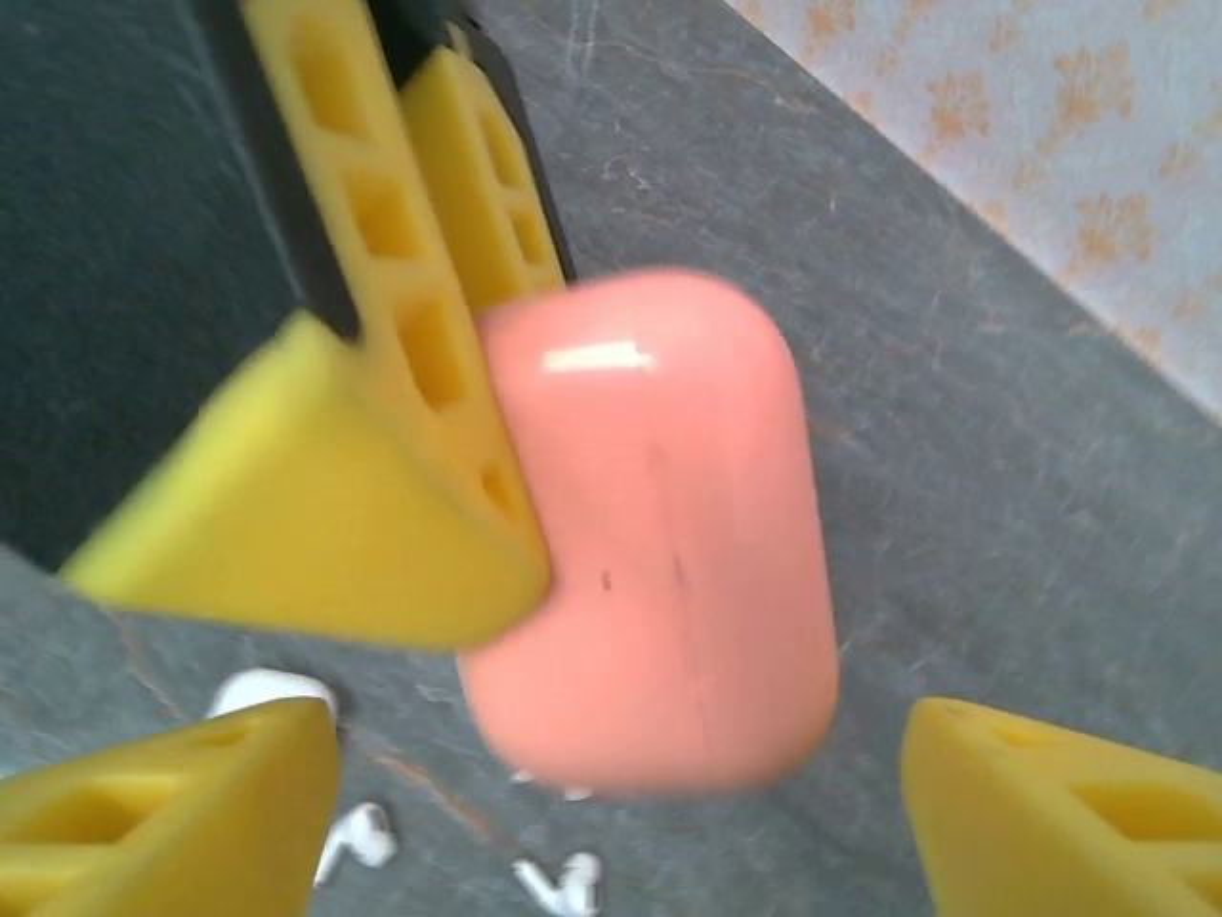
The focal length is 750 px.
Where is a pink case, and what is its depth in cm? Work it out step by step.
Position in the image: (673, 667)
Opposite edges: (638, 276), (652, 789)
Size in pixels = √((652 - 638)² + (789 - 276)²) = 513 px
True size ≈ 5.7 cm
Depth = focal length × true size / size in pixels = 750 × 5.7 / 513 = 8.3 cm
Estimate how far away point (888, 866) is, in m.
0.309
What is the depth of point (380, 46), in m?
0.086
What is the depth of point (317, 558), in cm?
6.5
